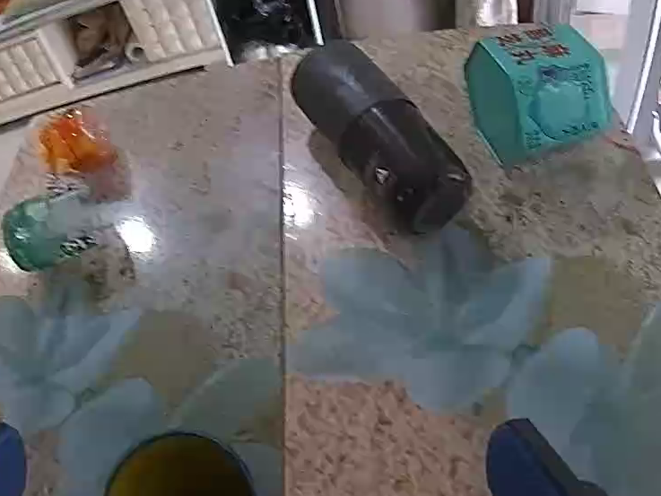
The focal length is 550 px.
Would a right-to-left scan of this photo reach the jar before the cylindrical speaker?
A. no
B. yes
A
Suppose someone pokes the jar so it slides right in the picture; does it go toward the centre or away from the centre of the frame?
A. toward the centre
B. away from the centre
A
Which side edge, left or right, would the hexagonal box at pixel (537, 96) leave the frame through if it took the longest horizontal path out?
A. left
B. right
A
